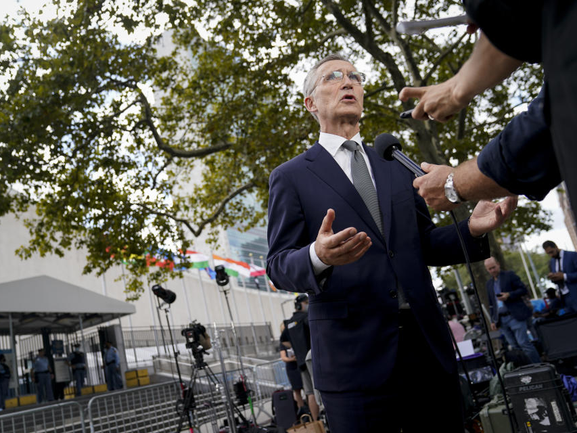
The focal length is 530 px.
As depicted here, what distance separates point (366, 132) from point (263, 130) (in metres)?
4.79

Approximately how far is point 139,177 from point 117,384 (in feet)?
27.5

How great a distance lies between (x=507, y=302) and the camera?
8978 mm

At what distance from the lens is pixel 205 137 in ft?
51.8

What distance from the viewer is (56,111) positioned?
37.8ft

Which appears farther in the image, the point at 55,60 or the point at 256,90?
the point at 256,90

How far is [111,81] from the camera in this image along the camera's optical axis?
1273cm

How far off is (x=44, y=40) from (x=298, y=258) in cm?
1193

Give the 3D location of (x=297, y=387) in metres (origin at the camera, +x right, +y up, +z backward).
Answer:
(0.17, -3.35, -10.35)

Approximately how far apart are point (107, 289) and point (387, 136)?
103ft

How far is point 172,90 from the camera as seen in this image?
626 inches

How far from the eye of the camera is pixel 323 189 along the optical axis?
2252 millimetres

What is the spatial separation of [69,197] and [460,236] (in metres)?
13.1

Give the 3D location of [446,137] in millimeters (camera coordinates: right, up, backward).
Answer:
(5977, 2987, -19928)

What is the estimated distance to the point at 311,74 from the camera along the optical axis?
9.01 feet

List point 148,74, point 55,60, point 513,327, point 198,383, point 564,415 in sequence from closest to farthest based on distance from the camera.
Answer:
point 564,415 → point 513,327 → point 55,60 → point 148,74 → point 198,383

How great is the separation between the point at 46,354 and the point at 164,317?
12.3 metres

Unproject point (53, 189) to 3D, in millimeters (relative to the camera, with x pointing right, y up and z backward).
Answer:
(-6006, 699, -13544)

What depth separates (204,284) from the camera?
38.2 metres

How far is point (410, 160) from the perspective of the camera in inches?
82.0

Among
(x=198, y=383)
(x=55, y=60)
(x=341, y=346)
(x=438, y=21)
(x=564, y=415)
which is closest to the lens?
(x=438, y=21)

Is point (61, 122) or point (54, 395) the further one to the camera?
point (54, 395)

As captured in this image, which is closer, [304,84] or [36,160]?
[304,84]
